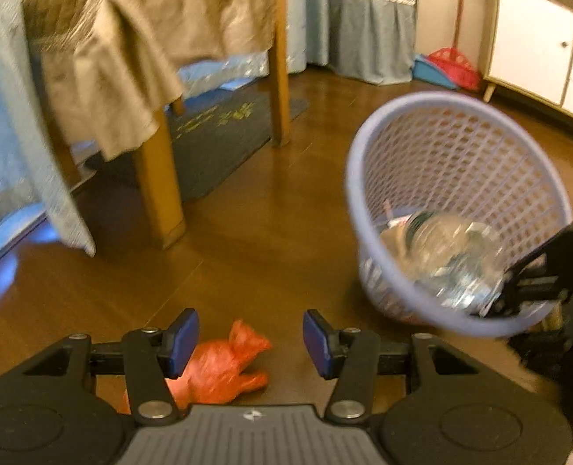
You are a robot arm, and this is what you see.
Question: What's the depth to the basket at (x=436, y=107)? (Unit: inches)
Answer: 12.1 inches

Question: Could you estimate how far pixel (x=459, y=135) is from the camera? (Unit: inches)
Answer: 12.8 inches

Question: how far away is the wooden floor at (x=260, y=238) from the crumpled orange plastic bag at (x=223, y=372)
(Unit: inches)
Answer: 10.1 inches

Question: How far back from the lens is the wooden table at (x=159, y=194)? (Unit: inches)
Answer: 17.3 inches

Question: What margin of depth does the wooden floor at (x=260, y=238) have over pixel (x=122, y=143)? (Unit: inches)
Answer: 7.2 inches

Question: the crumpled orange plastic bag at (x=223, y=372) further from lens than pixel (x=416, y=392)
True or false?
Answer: true

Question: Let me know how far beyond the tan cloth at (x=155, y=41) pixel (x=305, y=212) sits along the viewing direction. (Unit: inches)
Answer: 12.9 inches

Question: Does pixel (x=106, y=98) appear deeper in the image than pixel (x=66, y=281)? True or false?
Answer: false

